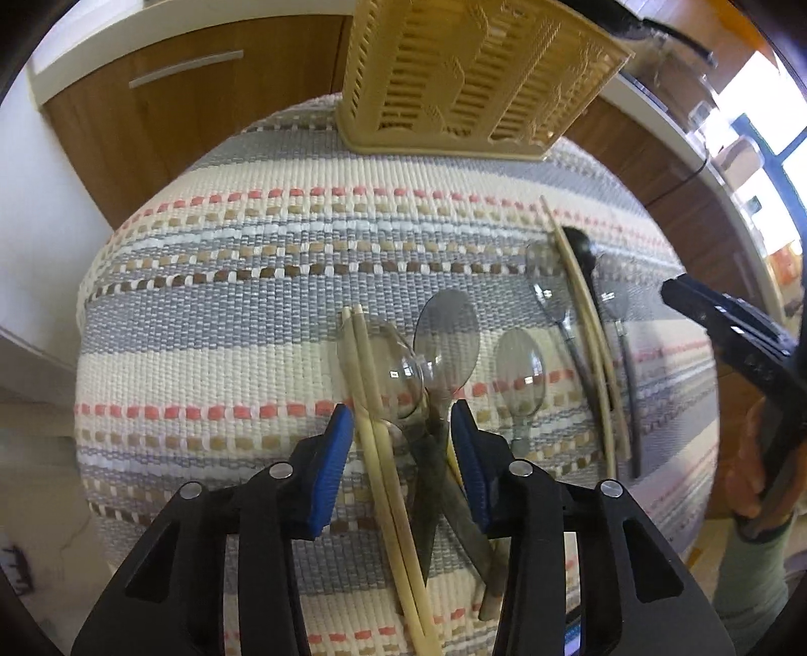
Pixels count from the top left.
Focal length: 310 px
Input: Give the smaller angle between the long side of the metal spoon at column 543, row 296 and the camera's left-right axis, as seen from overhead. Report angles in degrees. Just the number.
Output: 74
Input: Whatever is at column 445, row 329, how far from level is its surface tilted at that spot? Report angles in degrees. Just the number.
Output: 3
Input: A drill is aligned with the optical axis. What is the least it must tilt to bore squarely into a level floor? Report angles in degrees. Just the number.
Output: 23
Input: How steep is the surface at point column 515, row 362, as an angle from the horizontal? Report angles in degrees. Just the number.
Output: 0
